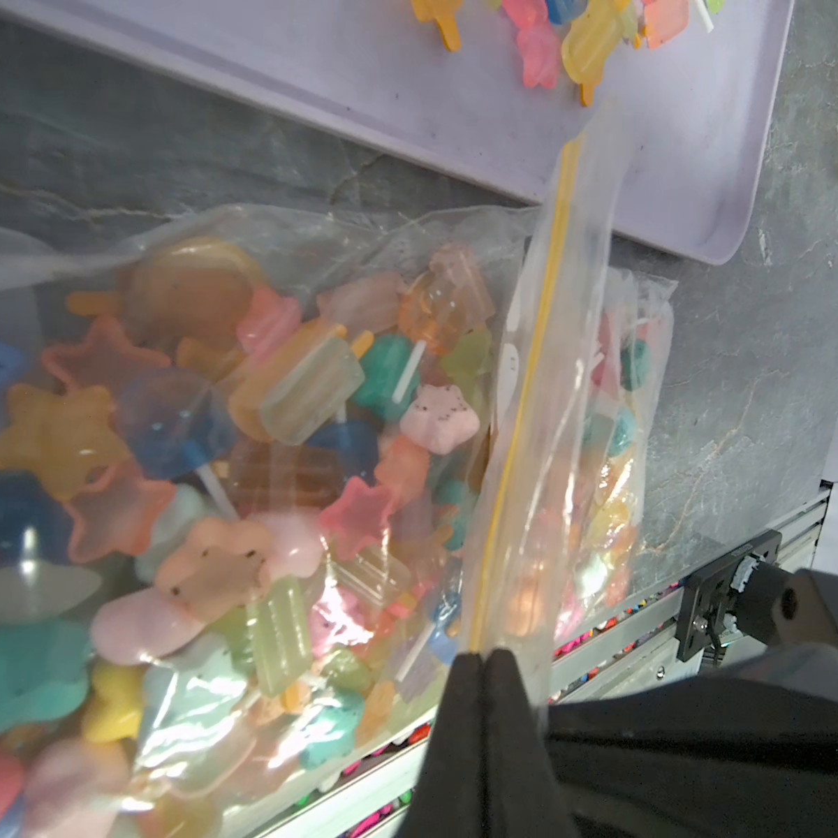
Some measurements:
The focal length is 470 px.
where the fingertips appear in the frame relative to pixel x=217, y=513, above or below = below
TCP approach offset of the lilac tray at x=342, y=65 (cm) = 8.0
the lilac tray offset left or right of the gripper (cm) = left 3.2
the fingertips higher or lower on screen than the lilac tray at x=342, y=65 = lower
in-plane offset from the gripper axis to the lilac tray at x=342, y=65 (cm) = left 3.2, then up 10.8
